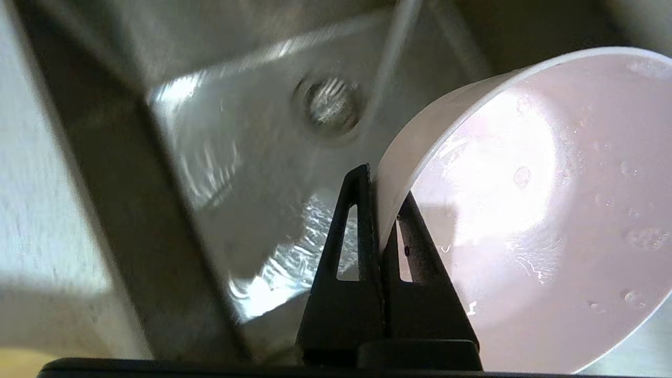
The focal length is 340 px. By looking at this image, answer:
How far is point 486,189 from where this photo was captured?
16.1 centimetres

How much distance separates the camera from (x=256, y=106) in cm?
47.4

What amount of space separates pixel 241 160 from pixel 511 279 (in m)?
0.37

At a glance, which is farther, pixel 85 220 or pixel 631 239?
pixel 85 220

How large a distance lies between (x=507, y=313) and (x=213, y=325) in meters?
0.30

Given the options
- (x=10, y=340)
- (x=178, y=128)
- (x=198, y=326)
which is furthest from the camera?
(x=178, y=128)

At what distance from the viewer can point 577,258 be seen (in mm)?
158

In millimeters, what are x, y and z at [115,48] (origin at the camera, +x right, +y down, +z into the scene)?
(-238, -156, 361)

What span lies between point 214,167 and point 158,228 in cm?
14.0

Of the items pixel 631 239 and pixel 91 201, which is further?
pixel 91 201

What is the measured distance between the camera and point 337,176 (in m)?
0.47

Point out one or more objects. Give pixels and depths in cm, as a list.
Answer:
- round drain strainer (330, 102): 49.2 cm
- bowl (525, 210): 16.6 cm

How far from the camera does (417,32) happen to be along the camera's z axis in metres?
0.52

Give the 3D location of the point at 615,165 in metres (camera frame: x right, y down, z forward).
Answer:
(0.120, -0.012, 0.146)

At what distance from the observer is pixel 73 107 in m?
0.26

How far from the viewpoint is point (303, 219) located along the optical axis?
45.5 centimetres

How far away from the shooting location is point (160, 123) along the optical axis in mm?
447

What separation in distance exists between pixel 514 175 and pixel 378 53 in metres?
0.41
